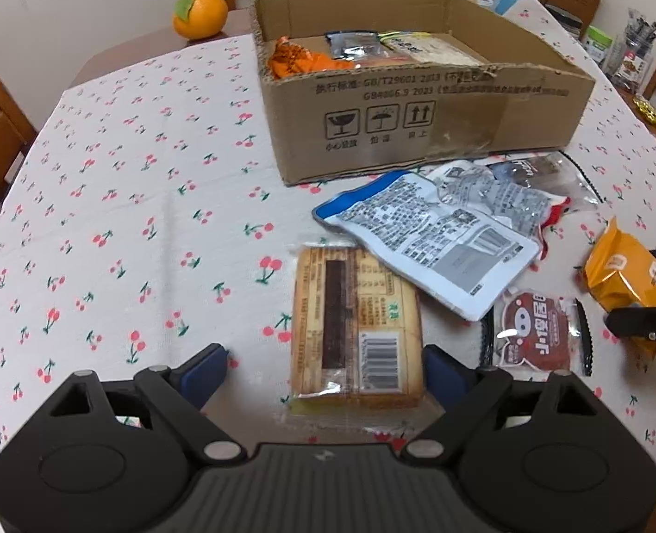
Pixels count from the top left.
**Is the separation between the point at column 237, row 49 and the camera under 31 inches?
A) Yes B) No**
A)

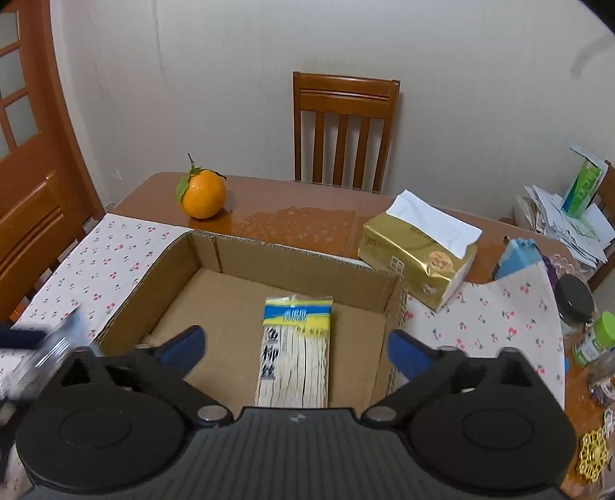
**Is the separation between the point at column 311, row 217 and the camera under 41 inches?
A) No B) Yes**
B)

